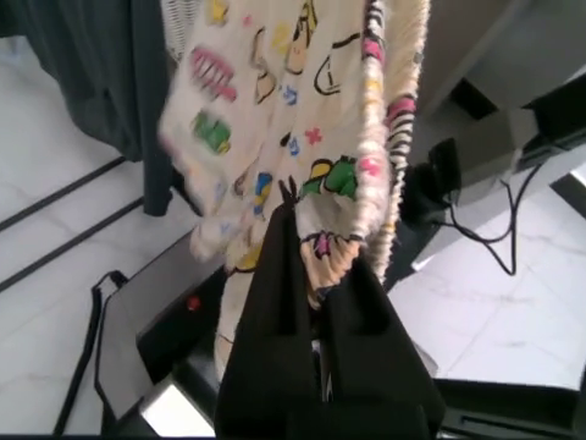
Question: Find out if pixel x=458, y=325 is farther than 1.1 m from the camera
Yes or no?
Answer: yes

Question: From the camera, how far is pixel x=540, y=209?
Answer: 1.56 m

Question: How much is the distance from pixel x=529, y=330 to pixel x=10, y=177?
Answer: 1.69 m

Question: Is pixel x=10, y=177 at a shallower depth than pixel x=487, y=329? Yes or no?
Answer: yes

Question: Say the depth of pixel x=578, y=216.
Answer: 1.64 m

